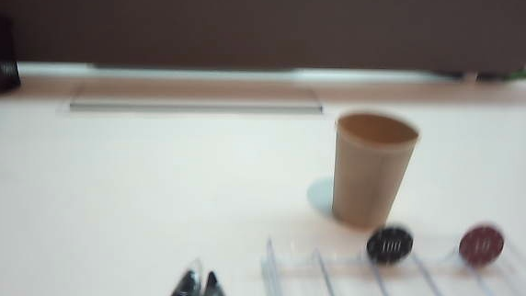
Query: For a vector drawn from the tan paper cup to the red chip @ (482, 244) in image coordinates, does its horizontal component point left or right?
Result: Right
Query: Using clock directions with 12 straight ahead, is the tan paper cup nearer 9 o'clock or 3 o'clock for someone in front of the camera facing it?
Result: 9 o'clock
Query: If one sentence says the red chip @ (482, 244) is not left of centre and another says the red chip @ (482, 244) is not right of centre, which sentence is wrong, the second or the first?
Result: The second
